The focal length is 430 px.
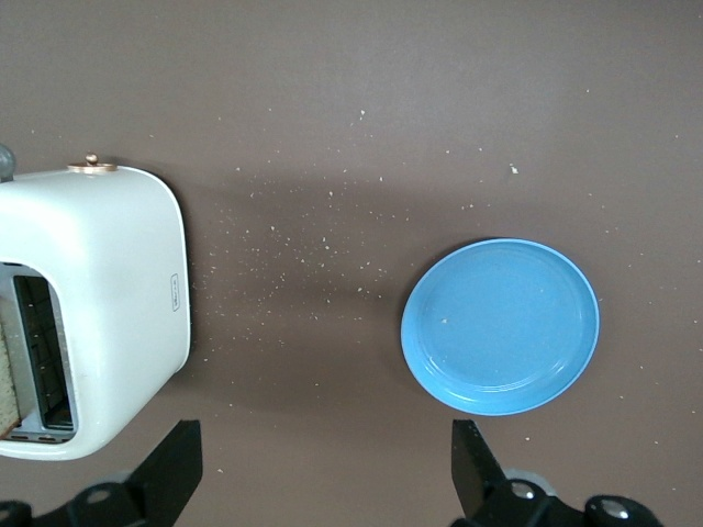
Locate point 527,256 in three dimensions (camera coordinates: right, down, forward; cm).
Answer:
(17.1, -1.2, 42.0)

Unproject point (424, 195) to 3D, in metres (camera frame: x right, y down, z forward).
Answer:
(0.068, -0.071, 0.419)

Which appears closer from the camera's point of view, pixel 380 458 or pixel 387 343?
pixel 387 343

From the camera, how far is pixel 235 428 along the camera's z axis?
1.690 feet

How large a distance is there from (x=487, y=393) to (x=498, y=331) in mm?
74

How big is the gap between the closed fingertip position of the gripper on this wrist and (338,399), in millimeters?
342

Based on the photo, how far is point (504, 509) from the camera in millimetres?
96

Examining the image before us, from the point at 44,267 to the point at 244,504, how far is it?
412 mm

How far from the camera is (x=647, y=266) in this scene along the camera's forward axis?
427 mm

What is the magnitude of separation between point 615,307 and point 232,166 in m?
0.42

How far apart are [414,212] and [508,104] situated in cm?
13.0

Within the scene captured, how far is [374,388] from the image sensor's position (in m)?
0.49

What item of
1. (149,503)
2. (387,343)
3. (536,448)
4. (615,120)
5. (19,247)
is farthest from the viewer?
(536,448)

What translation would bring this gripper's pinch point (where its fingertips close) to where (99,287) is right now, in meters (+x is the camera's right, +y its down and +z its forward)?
(-0.174, -0.049, 0.141)

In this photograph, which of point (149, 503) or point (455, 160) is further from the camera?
point (455, 160)

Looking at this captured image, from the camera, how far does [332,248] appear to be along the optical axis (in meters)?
0.44

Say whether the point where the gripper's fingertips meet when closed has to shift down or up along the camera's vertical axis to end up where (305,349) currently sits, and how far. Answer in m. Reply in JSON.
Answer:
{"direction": "down", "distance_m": 0.029}

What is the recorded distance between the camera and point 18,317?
306mm

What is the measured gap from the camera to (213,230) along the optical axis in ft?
1.45

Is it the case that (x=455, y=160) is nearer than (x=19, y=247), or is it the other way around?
(x=19, y=247)

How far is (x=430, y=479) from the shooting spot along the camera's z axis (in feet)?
1.71

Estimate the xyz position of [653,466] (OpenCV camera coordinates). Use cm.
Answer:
(35.1, 23.3, 49.7)

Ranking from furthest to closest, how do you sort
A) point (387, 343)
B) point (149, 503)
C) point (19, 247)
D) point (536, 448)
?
1. point (536, 448)
2. point (387, 343)
3. point (19, 247)
4. point (149, 503)

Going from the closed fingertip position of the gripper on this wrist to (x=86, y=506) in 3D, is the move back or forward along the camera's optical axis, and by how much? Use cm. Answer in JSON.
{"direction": "back", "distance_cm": 6.5}

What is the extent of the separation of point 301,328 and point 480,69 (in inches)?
12.33

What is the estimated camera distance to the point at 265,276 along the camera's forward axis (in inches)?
17.86

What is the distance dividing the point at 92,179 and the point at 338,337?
0.909 feet
